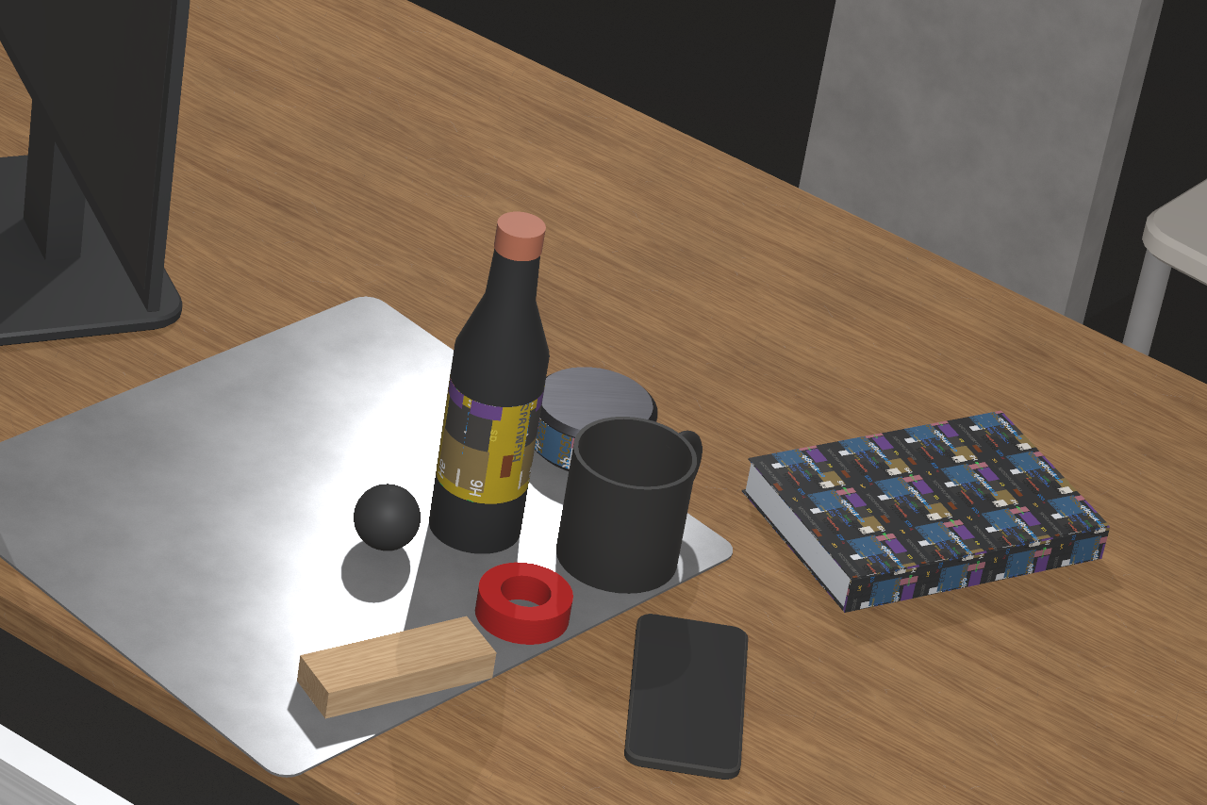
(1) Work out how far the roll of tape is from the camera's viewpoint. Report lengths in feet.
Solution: 8 feet
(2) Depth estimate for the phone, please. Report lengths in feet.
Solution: 8 feet
